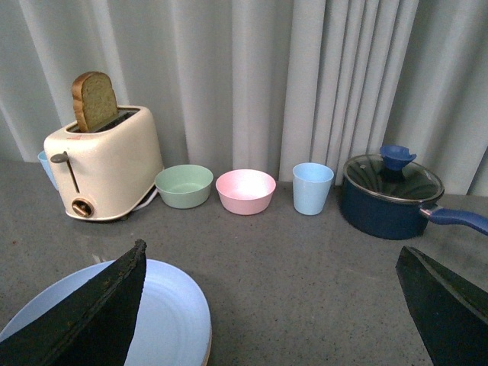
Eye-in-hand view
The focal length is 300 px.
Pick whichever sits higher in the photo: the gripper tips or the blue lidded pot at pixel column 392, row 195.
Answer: The blue lidded pot at pixel column 392, row 195 is higher in the photo.
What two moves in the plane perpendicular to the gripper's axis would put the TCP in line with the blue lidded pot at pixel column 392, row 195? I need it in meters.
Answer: Aligning the claw with the blue lidded pot at pixel column 392, row 195 in the end effector's frame takes 0.226m right and 0.183m down.
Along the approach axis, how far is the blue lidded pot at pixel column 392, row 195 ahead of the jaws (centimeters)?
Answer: The forward offset of the blue lidded pot at pixel column 392, row 195 from the gripper's fingertips along the tool axis is 33.4cm.
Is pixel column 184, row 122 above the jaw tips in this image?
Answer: Yes.
